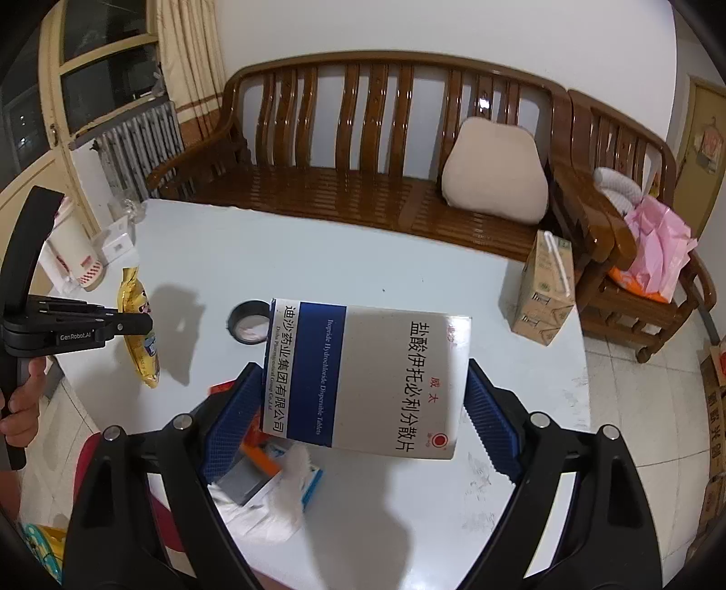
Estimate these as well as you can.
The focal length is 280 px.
1. For my depth test, please say which of pixel (x=204, y=356) and pixel (x=332, y=436) is the farther object. Format: JSON
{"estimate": "pixel (x=204, y=356)"}
2. How far back from the lens is pixel (x=442, y=230)? Use centimetres. Format: JSON
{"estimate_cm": 83.2}
3. Please report the distance between the lens and pixel (x=384, y=349). Use centimetres. Format: JSON
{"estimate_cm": 10.4}
4. For the log: distance between pixel (x=419, y=159) and pixel (x=175, y=325)? Use centimetres. Format: JSON
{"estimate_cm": 115.8}
5. Which is closer to the camera if you compare pixel (x=175, y=325) and pixel (x=419, y=159)? Format: JSON
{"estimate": "pixel (x=175, y=325)"}
6. camera to pixel (x=336, y=451) distance pls
Use centimetres. Format: JSON
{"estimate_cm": 21.9}
